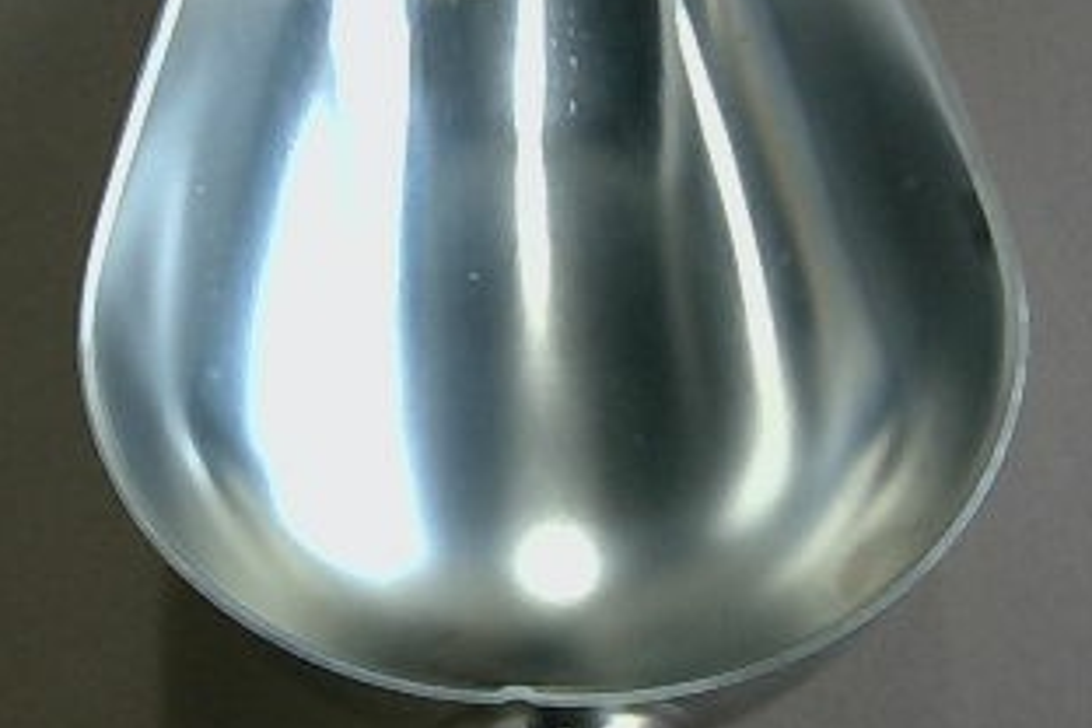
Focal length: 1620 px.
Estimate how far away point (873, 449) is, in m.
0.15
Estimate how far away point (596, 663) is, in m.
0.14
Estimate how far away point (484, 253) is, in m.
0.17
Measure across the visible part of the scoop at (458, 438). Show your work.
Physical size: about 7.8 cm
Edges: (81, 312), (904, 587)
Apparent size = sqrt((904 - 81)^2 + (587 - 312)^2) = 868 px
